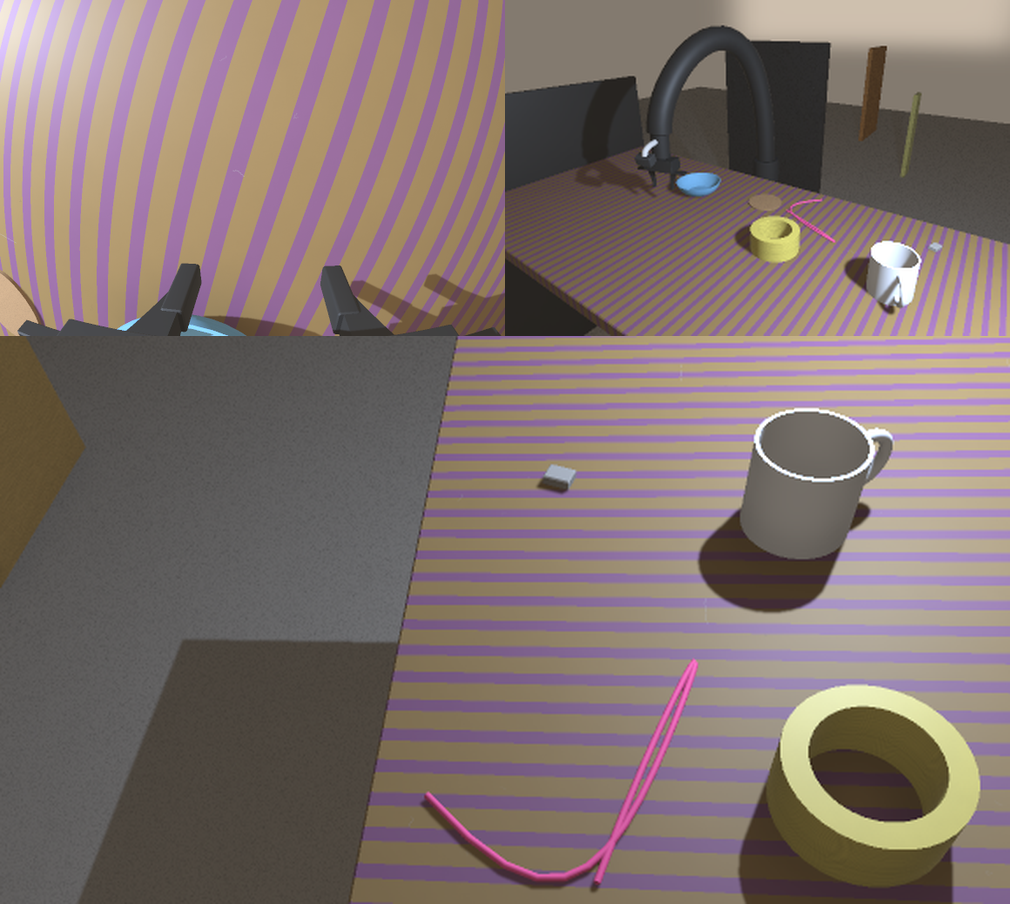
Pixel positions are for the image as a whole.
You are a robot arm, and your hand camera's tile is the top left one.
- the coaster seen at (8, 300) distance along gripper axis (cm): 4.7
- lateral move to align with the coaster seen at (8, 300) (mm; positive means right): -245
